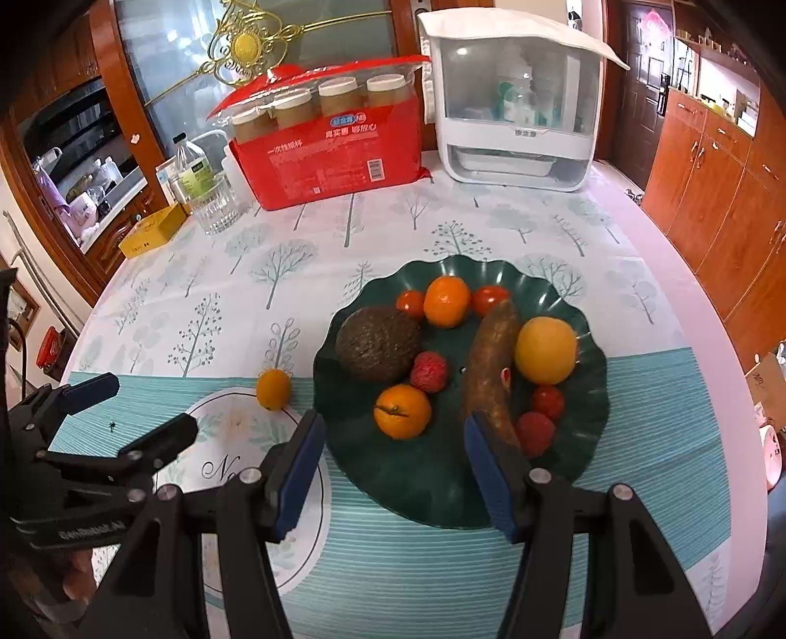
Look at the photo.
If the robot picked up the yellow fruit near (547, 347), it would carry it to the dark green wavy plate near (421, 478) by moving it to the left in the frame.
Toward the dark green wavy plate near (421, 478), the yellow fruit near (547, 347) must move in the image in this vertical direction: down.
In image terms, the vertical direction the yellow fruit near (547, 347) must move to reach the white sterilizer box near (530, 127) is up.
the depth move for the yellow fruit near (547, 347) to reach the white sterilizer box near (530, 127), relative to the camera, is farther
